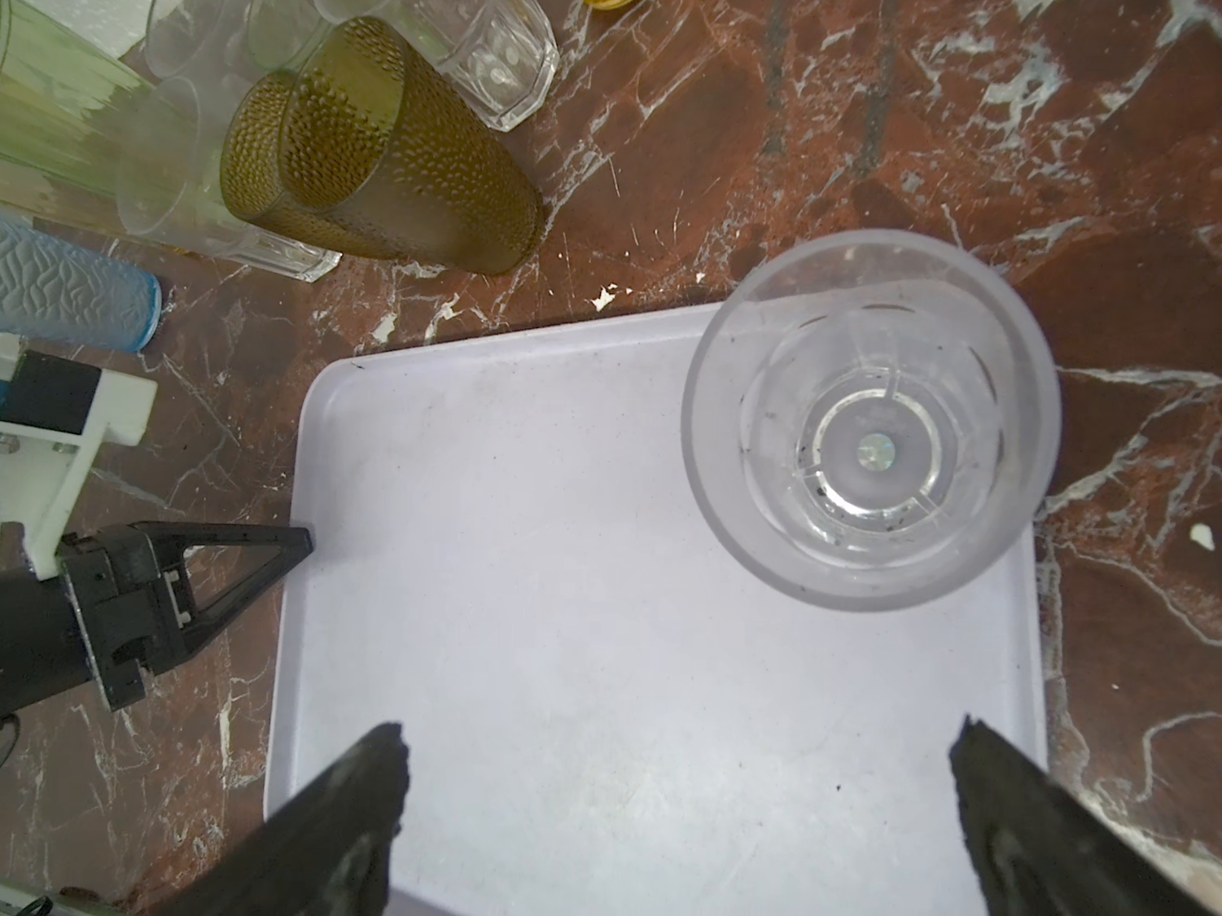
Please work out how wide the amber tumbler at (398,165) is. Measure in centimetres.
Around 7.0 cm, I'd say.
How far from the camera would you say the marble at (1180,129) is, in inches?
That's 7.3 in.
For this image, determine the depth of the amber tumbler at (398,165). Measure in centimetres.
21.2 cm or so.
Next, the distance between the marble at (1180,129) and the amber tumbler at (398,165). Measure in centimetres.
Just about 27.8 cm.
